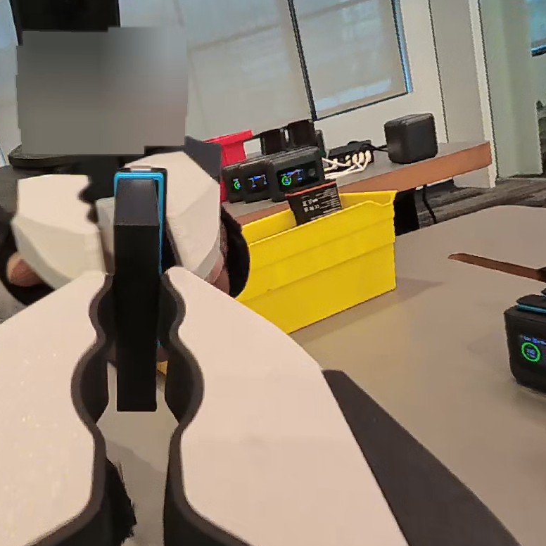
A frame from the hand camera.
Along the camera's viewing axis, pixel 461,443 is 0.357 m out.
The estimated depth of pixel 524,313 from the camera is 0.396 m.
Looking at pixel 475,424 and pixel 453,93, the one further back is pixel 453,93.
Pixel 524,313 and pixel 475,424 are 0.076 m apart.
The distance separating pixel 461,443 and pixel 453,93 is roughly 4.512 m.
